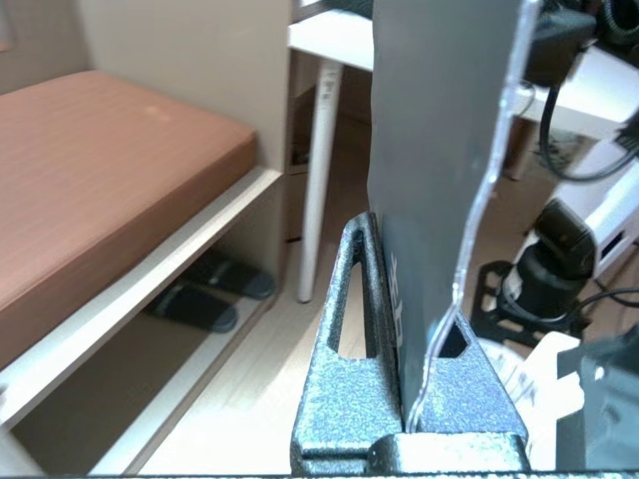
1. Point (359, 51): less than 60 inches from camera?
Yes.
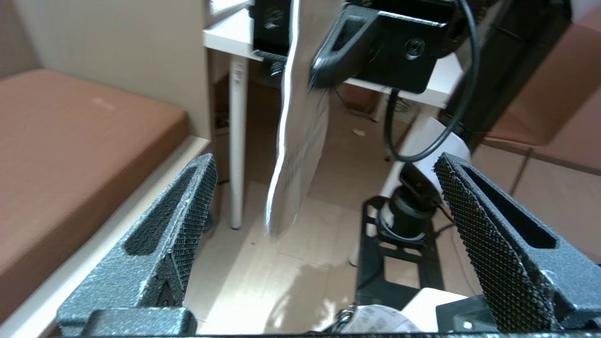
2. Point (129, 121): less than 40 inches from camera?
Yes.
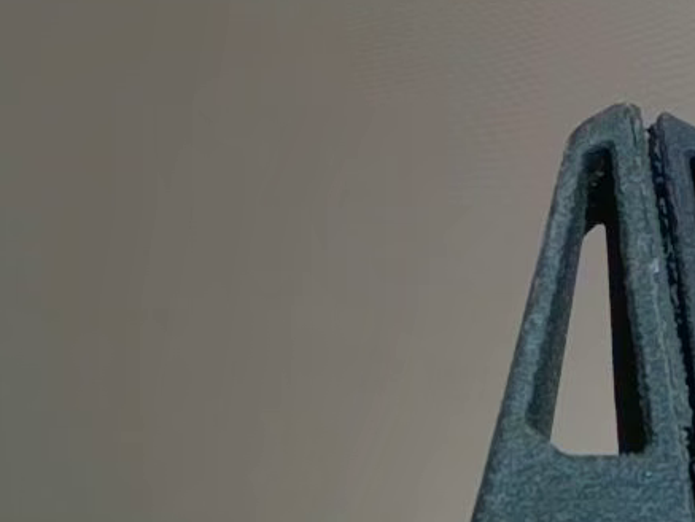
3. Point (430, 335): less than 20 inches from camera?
No.
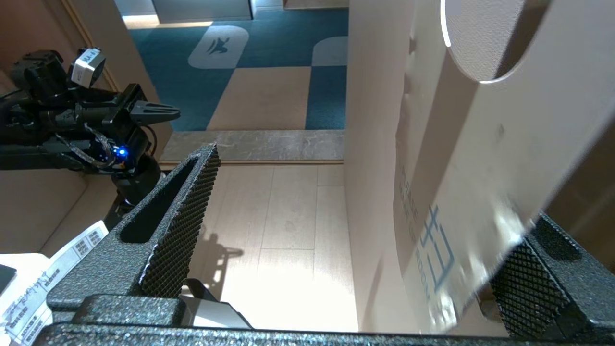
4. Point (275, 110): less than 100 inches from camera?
Yes.
